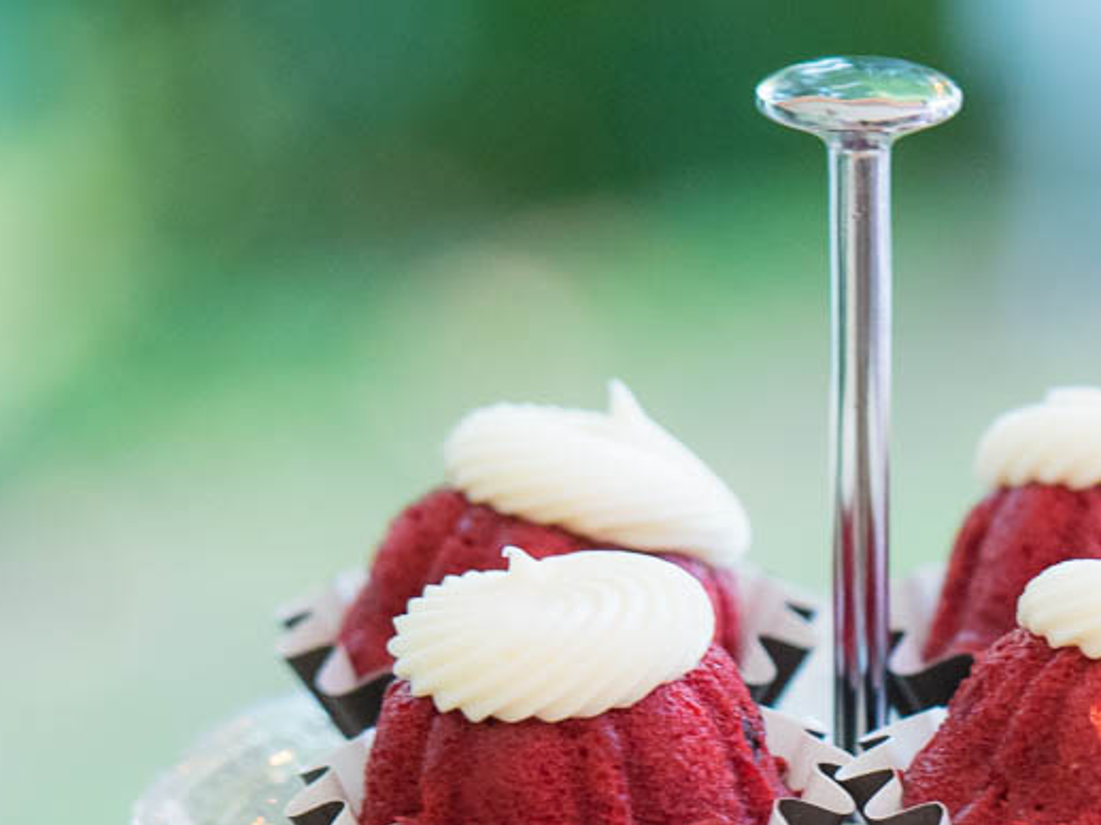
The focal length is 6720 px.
The z-distance from the camera to the point at 496,496 is 928mm.
From the lens, the white frosting swirl located at 553,634 is about 886mm away.
Seen from the camera, the point at 693,772 lies at a depth of 887mm.
Measured from the camera, the point at 662,785 is 884mm away.
The point at 621,617 is at a depth of 890mm.
